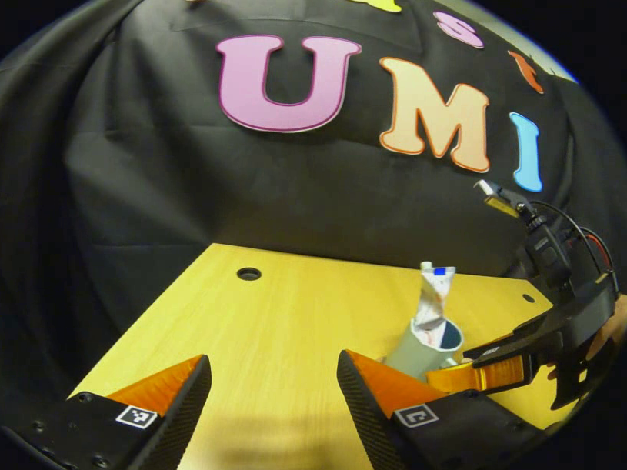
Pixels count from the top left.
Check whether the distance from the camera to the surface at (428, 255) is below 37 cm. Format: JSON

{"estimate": false}

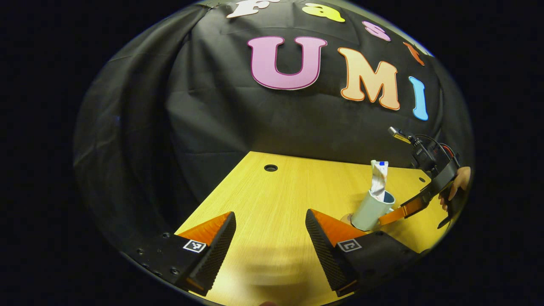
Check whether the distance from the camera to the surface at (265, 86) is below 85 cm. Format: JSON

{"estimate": true}

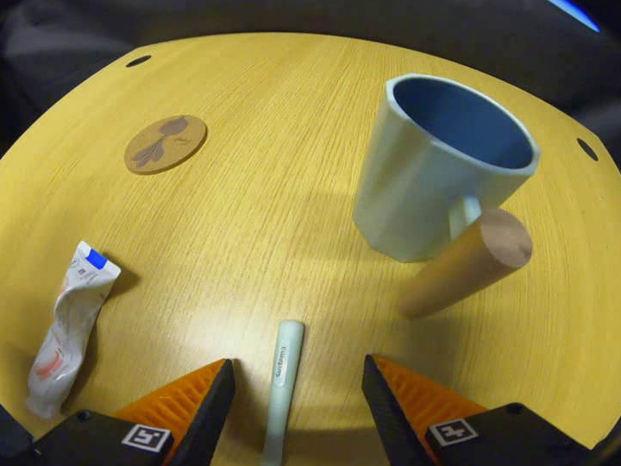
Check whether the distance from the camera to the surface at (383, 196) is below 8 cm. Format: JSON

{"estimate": false}

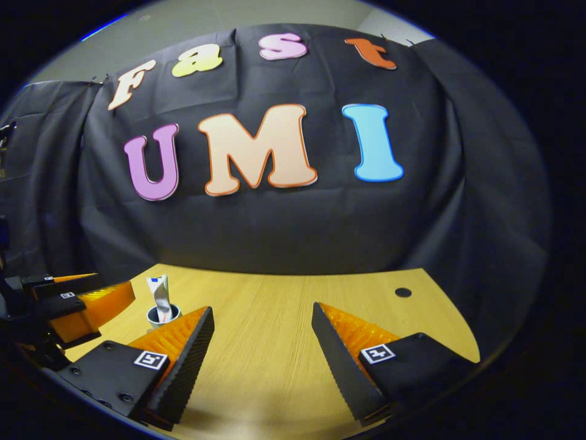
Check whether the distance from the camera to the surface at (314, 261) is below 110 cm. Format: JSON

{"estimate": true}

